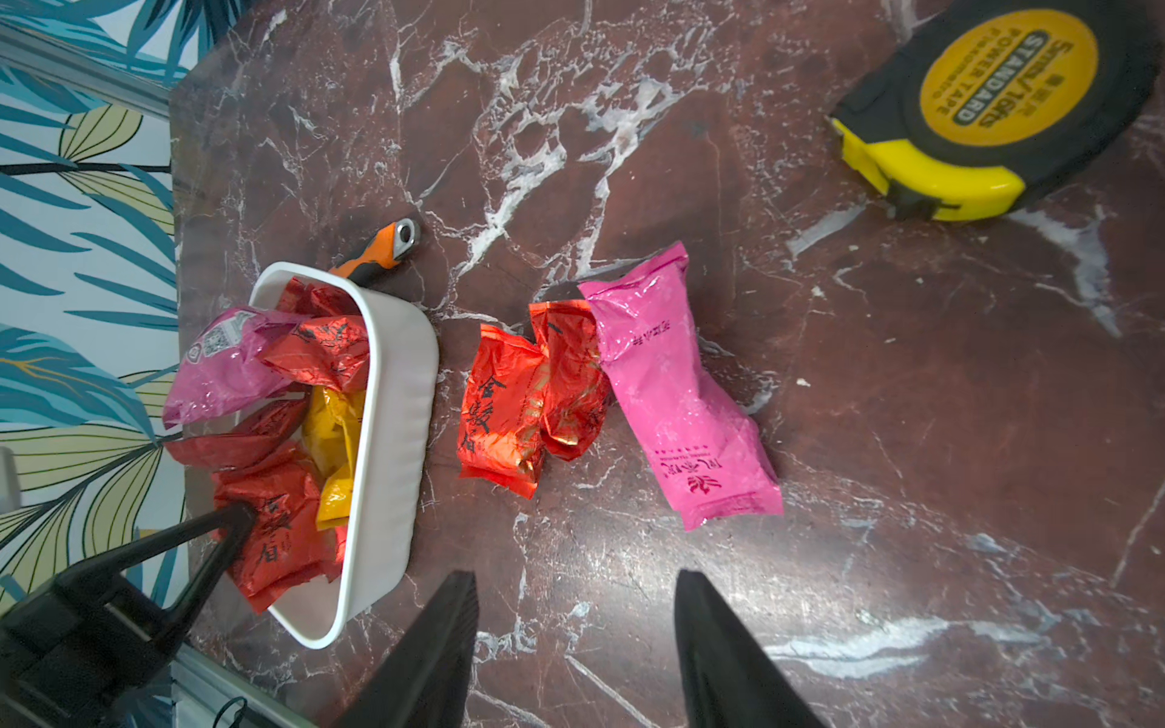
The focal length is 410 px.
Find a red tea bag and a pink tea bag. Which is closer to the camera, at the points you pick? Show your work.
Red tea bag: at (499, 435), depth ≈ 24.6 cm
Pink tea bag: at (698, 435), depth ≈ 17.8 cm
Comparison: 17.8 < 24.6
Closer to the camera: pink tea bag
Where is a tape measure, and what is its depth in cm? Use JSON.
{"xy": [1013, 87], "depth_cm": 13.3}
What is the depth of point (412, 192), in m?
0.33
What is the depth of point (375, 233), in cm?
34.7
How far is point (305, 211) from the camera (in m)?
0.40
